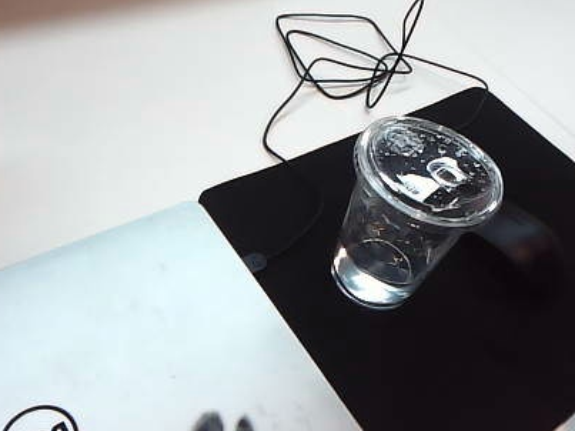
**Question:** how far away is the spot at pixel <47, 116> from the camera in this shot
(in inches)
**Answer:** Around 21.1 in

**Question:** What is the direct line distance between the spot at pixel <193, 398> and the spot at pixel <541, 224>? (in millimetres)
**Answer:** Around 312 mm

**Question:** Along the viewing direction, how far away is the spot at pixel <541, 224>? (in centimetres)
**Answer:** Around 52.8 cm

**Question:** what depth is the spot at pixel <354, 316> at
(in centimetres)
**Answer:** Around 46.7 cm

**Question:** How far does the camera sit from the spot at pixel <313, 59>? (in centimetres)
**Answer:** Around 66.3 cm

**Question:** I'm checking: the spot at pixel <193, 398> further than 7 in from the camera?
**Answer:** Yes

